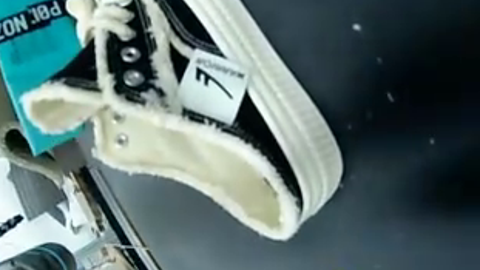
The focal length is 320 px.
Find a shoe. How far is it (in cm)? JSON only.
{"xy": [187, 93], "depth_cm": 17.3}
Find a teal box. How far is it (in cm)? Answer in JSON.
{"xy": [30, 34], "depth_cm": 46.5}
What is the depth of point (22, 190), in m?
2.93
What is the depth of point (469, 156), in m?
0.12
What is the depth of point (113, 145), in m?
0.23
